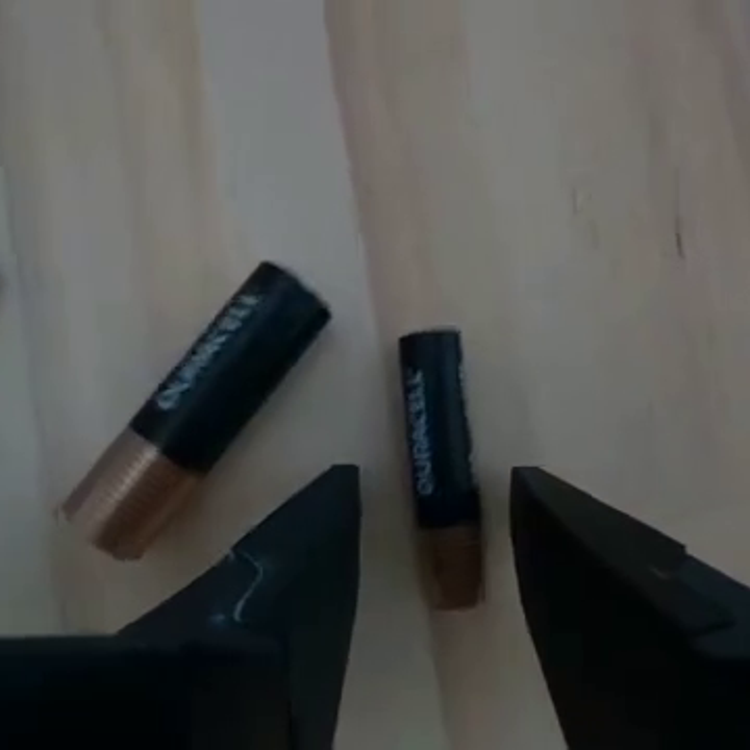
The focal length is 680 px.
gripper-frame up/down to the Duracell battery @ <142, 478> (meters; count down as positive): -0.009
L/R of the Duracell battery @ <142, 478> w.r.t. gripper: left
